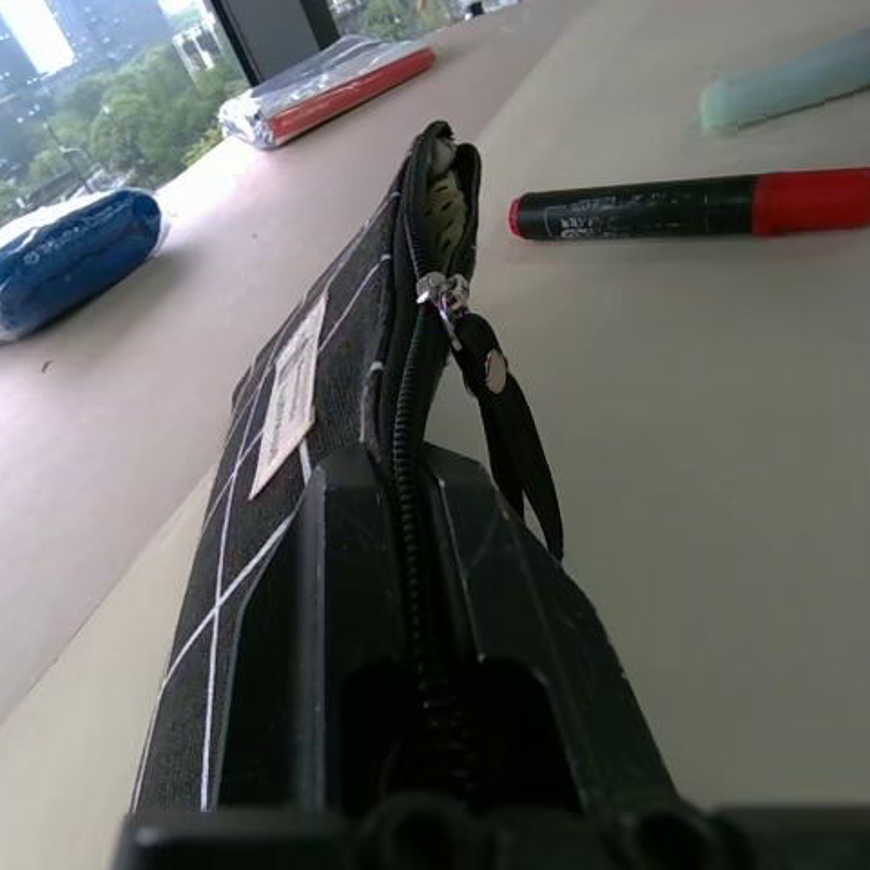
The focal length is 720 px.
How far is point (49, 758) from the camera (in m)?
0.18
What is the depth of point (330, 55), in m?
0.66
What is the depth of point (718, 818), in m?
0.05
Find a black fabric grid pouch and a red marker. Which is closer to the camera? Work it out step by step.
Black fabric grid pouch: pixel (345, 376), depth: about 12.2 cm
Red marker: pixel (773, 203), depth: about 20.8 cm
Comparison: 12.2 < 20.8
Closer: black fabric grid pouch
